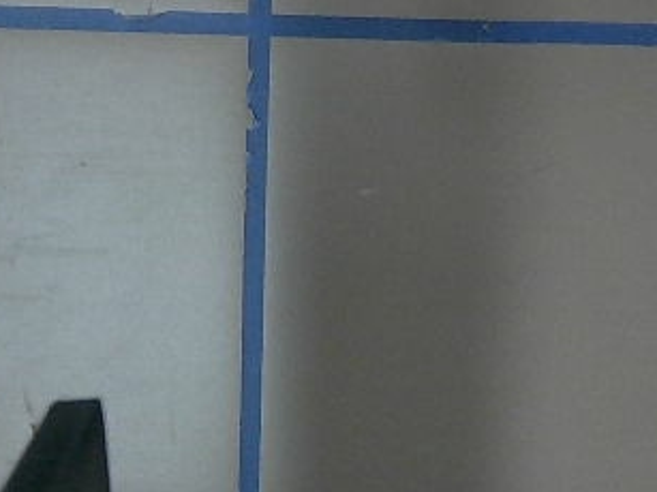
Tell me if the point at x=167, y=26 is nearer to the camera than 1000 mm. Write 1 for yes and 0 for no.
1

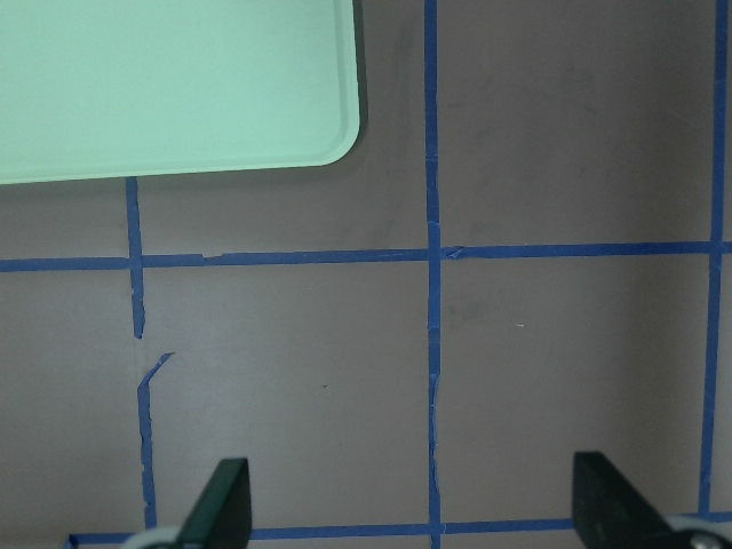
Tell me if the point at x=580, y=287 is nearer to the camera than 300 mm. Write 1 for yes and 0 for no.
0

